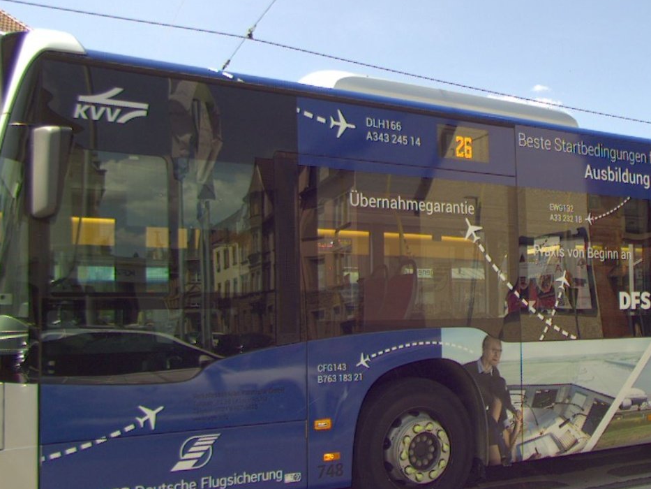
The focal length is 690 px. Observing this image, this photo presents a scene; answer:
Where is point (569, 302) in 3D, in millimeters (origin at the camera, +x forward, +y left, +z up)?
(7522, -2780, -624)

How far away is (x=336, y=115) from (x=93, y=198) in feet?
8.85

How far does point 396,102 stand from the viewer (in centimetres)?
474

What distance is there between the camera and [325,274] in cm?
646

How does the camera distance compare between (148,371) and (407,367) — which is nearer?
(148,371)

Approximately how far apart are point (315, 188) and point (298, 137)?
2.24 meters

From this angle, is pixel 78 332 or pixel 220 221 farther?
pixel 220 221

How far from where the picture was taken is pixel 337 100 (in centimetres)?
462

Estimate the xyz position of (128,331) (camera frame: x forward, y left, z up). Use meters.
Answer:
(5.12, 1.38, -0.60)

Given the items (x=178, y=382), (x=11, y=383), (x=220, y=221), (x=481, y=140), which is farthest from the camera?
(x=481, y=140)

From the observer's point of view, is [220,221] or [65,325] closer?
[65,325]

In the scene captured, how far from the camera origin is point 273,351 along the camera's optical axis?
14.1 feet

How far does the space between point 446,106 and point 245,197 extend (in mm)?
1560

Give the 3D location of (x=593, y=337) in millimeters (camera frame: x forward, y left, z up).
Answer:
(5293, -2165, -719)

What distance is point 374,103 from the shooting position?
188 inches

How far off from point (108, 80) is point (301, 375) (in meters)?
1.97

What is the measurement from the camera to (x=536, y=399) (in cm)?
505

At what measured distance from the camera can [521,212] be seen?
7.77 meters

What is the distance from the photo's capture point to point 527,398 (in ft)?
16.5

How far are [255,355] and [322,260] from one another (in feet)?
7.73

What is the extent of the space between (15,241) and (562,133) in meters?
3.94

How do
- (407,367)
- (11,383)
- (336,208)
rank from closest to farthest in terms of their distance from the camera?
(11,383)
(407,367)
(336,208)

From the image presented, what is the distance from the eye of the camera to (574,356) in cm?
519
